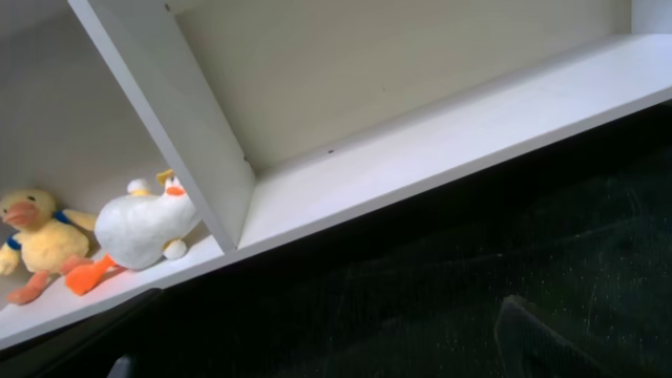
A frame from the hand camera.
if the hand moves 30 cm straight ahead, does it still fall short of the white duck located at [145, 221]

No

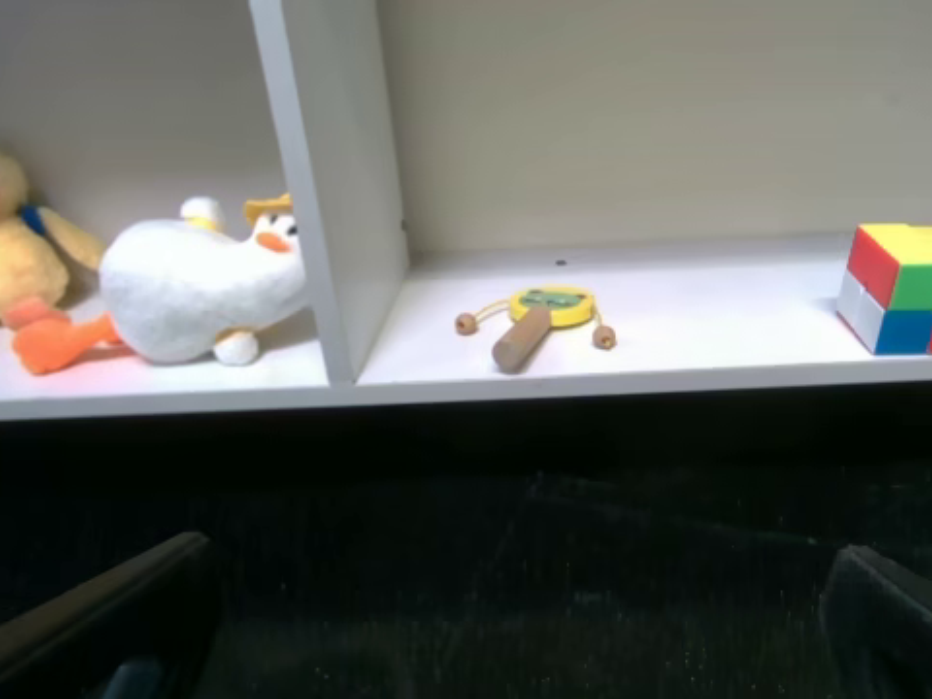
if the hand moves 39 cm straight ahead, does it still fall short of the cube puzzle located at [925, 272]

No

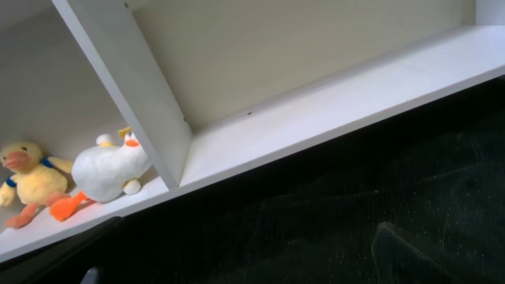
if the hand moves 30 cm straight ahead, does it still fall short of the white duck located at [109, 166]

No

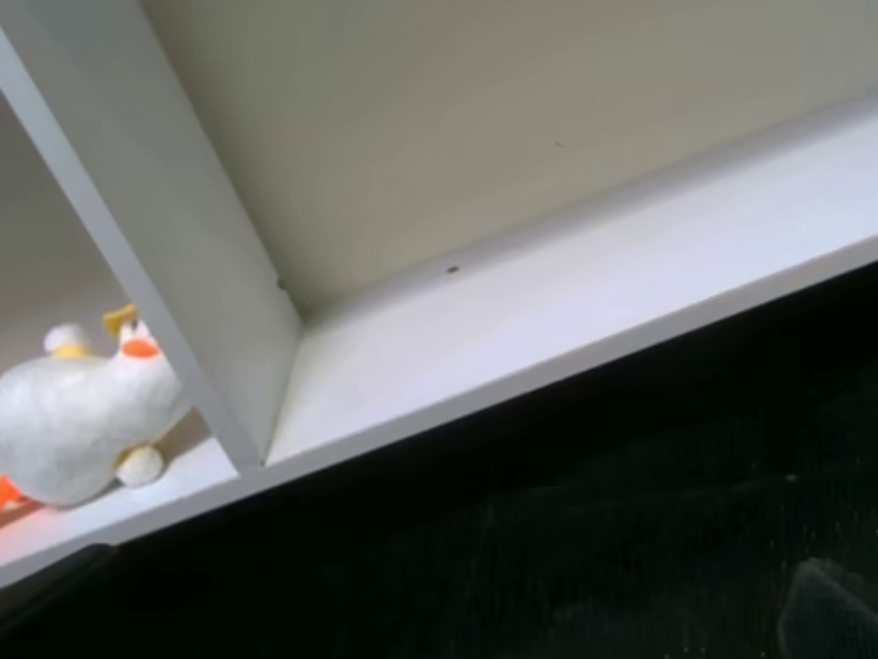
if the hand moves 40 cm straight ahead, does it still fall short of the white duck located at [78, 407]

No

